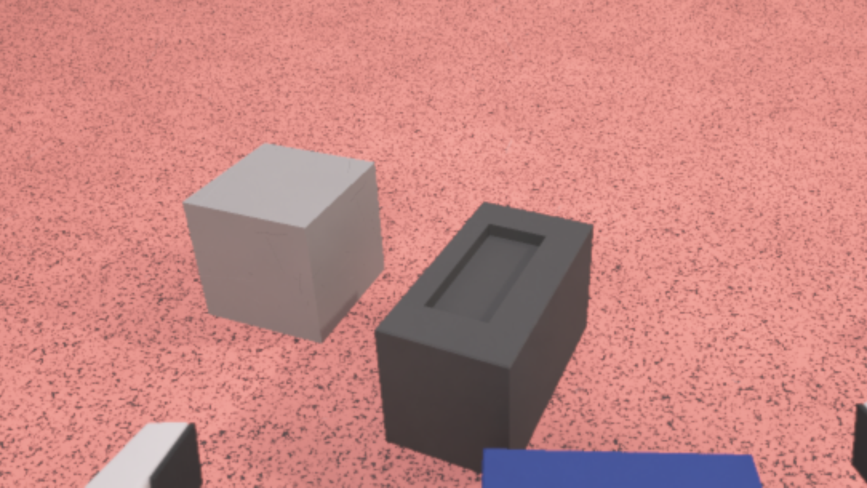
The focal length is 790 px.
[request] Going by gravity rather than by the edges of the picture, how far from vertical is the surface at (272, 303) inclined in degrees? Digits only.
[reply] 0
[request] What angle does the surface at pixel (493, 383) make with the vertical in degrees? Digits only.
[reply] 0
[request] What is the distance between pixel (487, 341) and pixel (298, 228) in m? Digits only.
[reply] 0.076
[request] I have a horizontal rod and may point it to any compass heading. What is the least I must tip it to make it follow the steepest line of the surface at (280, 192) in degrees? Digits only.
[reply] 0
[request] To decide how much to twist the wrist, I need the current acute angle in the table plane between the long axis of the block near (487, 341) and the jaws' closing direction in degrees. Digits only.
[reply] 66
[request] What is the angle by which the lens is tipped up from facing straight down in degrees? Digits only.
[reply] 57
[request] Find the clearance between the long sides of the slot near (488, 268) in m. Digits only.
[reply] 0.019
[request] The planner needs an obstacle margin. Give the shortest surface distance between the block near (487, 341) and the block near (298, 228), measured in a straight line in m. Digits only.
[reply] 0.041
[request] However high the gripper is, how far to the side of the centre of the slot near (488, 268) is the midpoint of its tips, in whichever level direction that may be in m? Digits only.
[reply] 0.100
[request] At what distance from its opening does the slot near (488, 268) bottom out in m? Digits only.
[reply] 0.004
